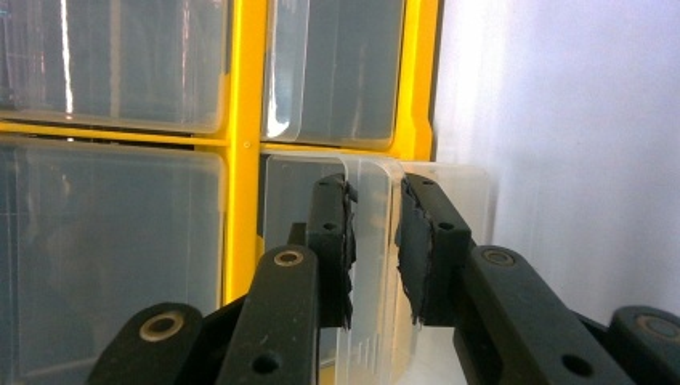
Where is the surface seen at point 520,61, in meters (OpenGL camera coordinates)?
(0.085, 0.062, -0.164)

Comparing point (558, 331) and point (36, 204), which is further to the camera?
point (36, 204)

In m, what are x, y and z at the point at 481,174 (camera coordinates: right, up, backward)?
(0.072, 0.010, -0.176)

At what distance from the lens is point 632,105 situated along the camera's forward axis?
0.130 meters

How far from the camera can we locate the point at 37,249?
4.39 inches

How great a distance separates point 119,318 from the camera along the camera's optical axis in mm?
128

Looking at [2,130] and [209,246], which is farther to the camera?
[209,246]

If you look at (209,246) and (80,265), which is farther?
(209,246)

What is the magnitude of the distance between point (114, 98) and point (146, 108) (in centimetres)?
1.0

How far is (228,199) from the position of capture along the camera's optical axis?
14.4 cm

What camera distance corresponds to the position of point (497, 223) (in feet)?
0.572

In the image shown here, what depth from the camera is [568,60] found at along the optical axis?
0.147m

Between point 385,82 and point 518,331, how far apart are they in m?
0.157

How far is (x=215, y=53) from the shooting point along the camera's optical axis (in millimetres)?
137

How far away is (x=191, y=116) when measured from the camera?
135mm

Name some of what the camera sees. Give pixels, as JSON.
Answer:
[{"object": "clear drawer", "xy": [372, 241]}]

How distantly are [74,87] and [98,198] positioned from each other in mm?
37

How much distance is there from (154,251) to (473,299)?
0.117 metres
